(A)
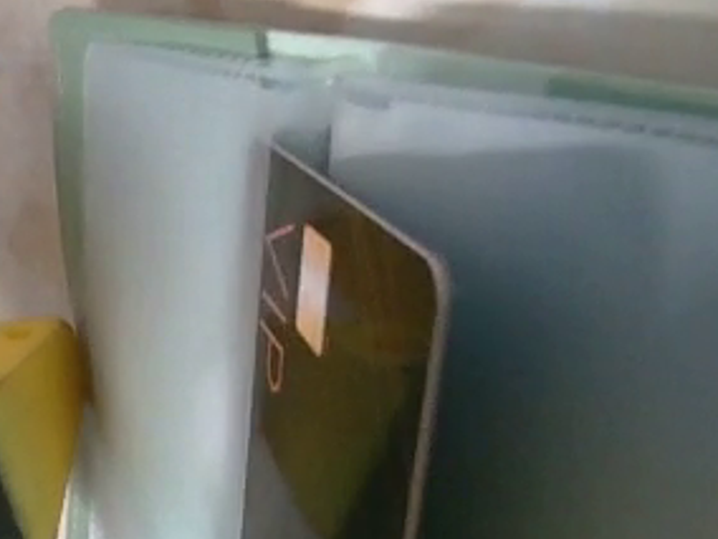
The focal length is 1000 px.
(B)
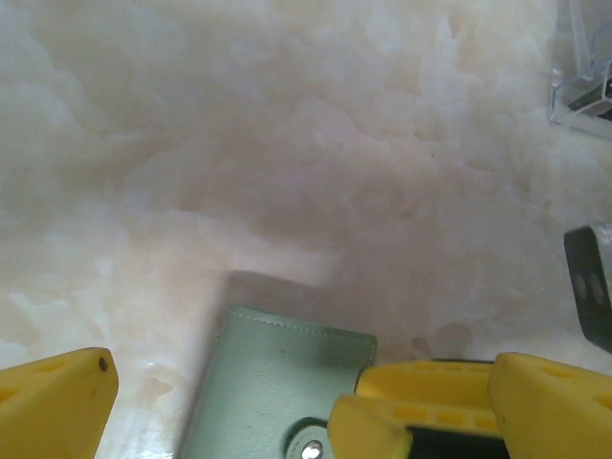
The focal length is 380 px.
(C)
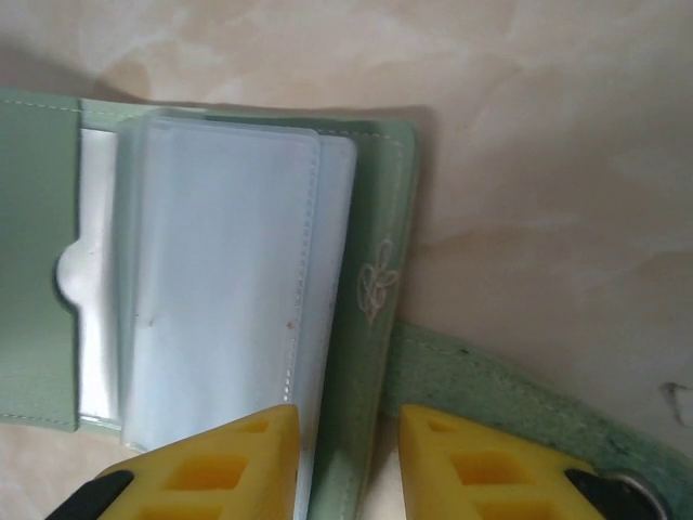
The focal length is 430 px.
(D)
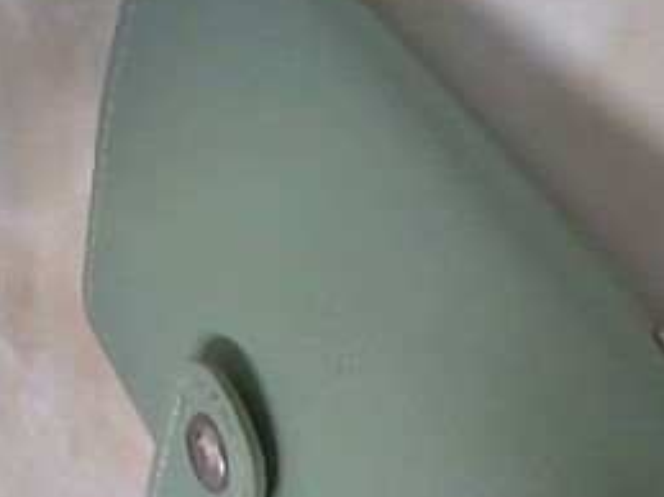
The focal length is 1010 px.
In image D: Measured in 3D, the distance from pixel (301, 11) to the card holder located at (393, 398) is 0.045 m.
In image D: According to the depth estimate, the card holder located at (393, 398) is 0.102 m from the camera.
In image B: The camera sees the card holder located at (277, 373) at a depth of 0.154 m.
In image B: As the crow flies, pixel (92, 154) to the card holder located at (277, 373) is 0.119 m.
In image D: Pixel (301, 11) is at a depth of 0.117 m.
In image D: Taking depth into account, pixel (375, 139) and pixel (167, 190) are 0.039 m apart.
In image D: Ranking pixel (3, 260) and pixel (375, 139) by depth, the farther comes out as pixel (3, 260).
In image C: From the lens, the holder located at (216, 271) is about 0.102 m away.
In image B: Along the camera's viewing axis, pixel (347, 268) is 0.190 m out.
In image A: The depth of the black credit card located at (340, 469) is 0.097 m.
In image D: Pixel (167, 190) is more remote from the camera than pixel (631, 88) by 0.034 m.
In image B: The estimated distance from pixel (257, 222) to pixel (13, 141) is 0.103 m.
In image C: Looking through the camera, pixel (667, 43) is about 0.068 m away.
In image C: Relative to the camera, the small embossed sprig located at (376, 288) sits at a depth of 0.090 m.
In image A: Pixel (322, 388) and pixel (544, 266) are 0.025 m apart.
